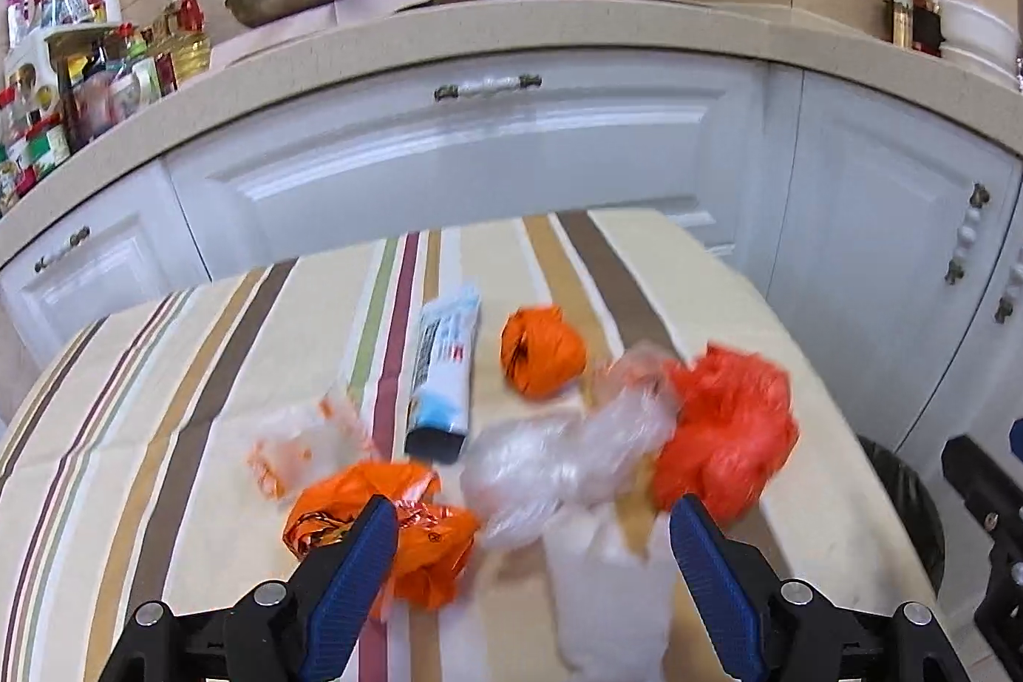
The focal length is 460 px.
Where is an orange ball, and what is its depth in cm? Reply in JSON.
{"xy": [542, 349], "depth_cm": 20.7}
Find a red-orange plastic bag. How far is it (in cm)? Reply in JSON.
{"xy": [727, 434], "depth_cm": 15.6}
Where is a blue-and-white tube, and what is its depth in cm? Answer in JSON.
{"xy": [443, 375], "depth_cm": 20.9}
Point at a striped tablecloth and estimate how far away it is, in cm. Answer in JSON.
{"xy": [165, 427], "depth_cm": 23.7}
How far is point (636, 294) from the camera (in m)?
0.297
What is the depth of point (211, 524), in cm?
18.3
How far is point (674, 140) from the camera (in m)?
0.535
